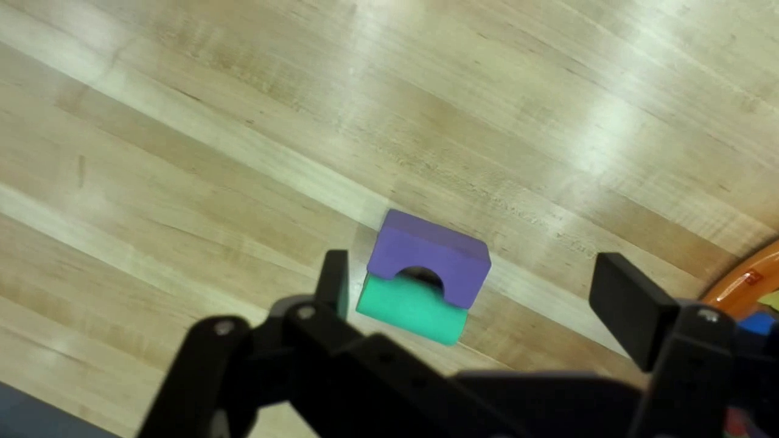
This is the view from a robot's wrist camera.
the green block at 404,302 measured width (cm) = 3.5
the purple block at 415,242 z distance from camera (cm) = 29.2
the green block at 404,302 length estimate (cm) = 7.4
